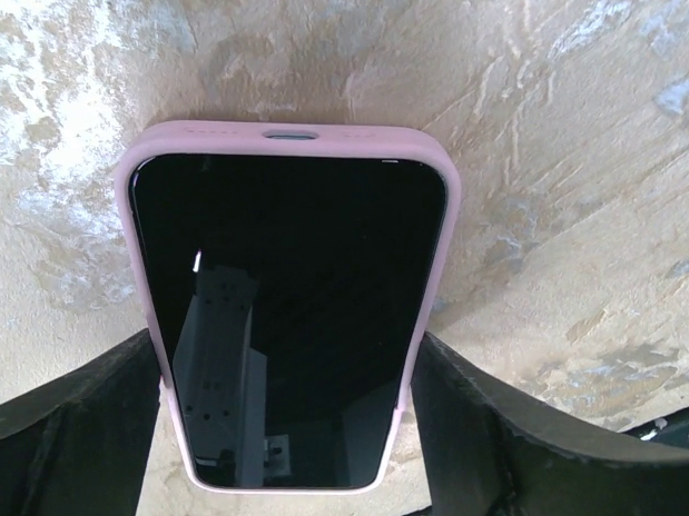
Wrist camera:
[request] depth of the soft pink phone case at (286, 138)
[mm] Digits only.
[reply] 98
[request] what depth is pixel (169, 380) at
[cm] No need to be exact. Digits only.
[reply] 14
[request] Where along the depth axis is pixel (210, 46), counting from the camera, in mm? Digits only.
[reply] 94
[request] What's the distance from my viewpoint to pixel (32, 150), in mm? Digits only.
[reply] 106
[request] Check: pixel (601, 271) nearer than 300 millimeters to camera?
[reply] yes
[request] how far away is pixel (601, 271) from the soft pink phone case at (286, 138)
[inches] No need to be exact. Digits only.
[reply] 4
